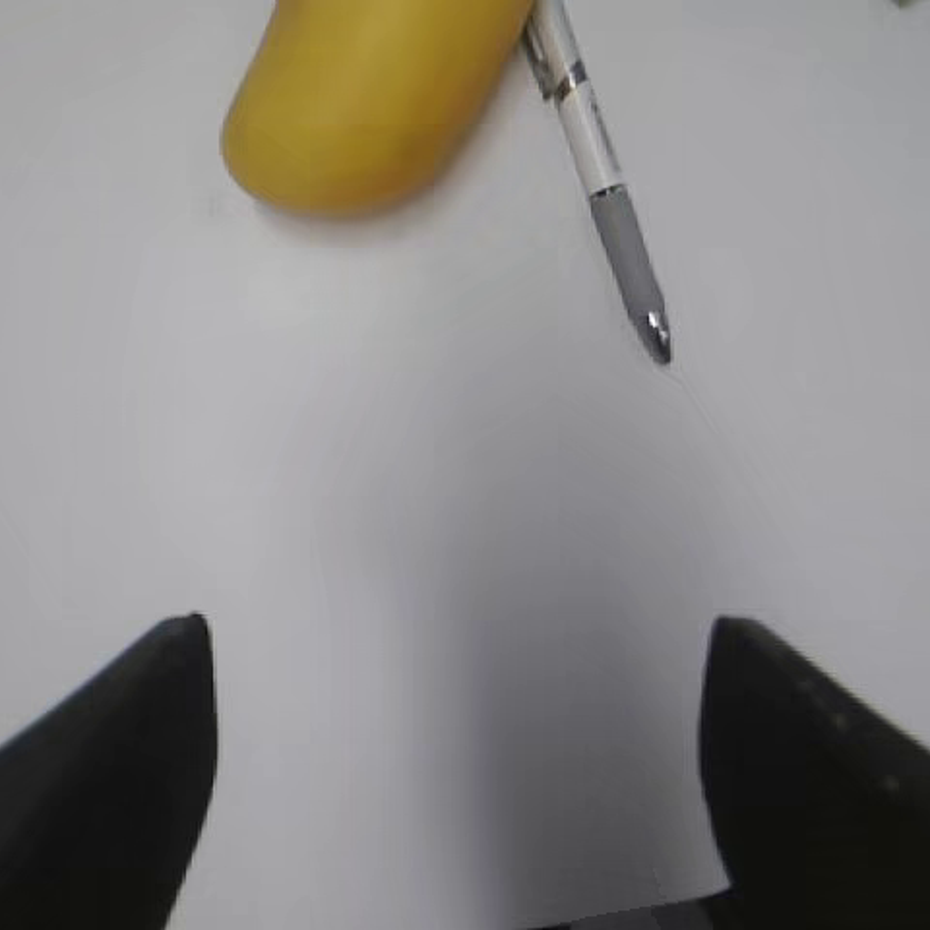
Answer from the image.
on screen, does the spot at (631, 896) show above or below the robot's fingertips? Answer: below
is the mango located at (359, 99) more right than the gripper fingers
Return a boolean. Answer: false
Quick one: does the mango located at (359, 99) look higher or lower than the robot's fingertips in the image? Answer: higher
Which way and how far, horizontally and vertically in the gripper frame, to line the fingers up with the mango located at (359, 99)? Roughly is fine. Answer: 2 cm to the left, 6 cm up
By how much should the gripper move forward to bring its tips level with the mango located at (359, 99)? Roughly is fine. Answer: approximately 16 cm
